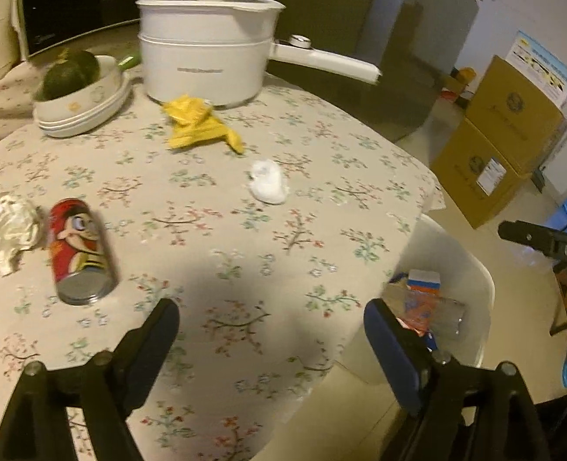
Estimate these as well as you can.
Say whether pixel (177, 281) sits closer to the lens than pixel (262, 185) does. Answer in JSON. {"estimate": true}
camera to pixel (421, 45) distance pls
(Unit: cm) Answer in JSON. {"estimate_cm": 53.8}
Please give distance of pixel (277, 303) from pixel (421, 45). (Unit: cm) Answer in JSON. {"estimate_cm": 76.1}
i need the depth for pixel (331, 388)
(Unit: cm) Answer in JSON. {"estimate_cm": 47.0}
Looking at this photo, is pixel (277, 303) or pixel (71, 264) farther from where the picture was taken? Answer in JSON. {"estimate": "pixel (277, 303)"}
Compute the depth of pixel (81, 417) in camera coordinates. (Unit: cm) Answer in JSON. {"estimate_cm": 12.5}
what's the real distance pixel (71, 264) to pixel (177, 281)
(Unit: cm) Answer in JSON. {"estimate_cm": 9.4}
